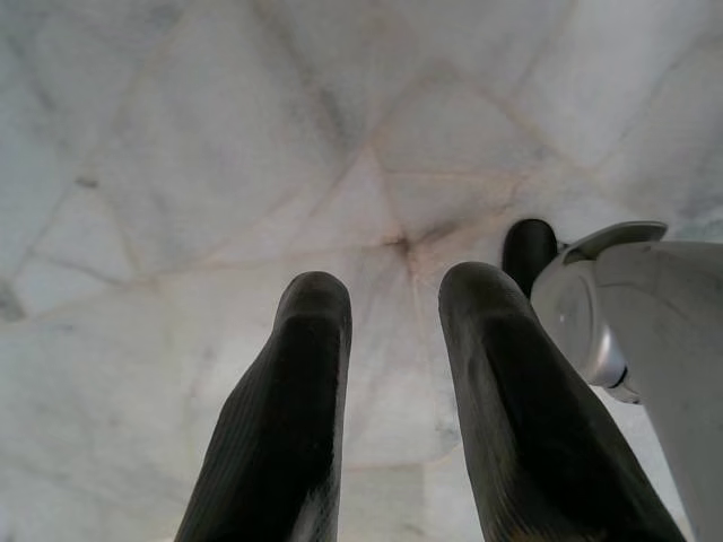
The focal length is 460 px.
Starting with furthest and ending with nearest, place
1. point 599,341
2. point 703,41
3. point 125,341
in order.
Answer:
point 125,341 → point 703,41 → point 599,341

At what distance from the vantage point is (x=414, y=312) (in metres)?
0.636

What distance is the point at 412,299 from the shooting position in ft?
2.078

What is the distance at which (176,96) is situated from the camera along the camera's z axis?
2.049ft

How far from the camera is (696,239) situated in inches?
23.14

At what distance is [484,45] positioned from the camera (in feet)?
1.910

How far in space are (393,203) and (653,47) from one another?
374 mm

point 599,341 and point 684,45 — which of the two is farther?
point 684,45

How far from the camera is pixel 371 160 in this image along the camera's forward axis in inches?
24.12

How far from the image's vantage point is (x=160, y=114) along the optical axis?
63.0cm

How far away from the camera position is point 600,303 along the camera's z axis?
0.285 metres

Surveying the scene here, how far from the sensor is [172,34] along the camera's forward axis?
61.5 centimetres

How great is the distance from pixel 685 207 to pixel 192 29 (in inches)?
26.92

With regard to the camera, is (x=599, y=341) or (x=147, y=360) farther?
(x=147, y=360)

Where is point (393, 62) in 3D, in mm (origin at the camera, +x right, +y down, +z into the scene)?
(37, -269, 595)

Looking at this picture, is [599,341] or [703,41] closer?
[599,341]

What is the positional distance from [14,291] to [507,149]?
0.744m

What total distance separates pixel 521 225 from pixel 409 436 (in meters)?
0.335

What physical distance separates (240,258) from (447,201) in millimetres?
297

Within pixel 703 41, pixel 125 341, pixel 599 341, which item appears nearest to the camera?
pixel 599 341

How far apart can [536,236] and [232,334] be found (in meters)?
0.440

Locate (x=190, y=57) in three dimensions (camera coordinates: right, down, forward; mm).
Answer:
(-235, -287, 616)

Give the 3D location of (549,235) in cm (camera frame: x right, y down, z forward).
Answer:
(23.8, -4.5, 59.4)
